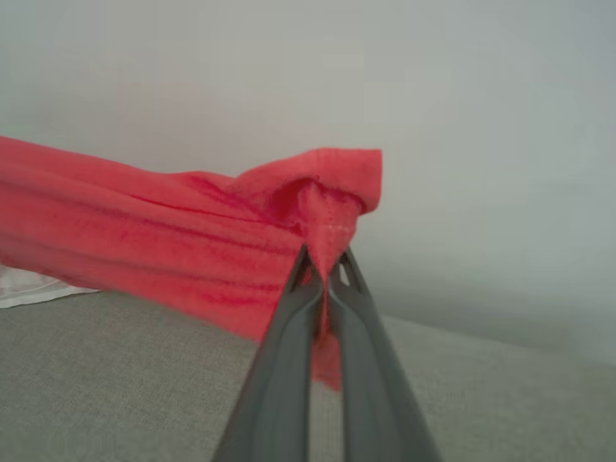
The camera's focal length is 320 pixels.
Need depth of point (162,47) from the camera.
0.309 meters
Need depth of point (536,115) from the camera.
0.231 meters
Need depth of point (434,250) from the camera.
0.359 meters
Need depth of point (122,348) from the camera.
0.252 meters
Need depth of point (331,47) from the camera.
0.267 meters
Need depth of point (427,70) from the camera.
0.247 meters
